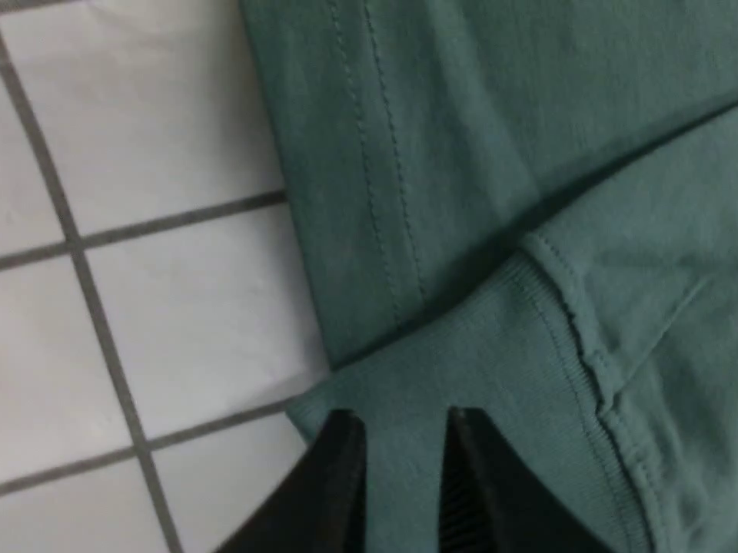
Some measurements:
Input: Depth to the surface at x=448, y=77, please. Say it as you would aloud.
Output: One hundred thirty-five millimetres
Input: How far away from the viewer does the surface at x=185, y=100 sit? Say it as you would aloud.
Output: One hundred twenty-eight millimetres
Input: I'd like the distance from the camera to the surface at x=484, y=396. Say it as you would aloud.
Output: One hundred forty-five millimetres
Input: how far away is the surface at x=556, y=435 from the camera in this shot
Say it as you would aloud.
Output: One hundred fifty-three millimetres
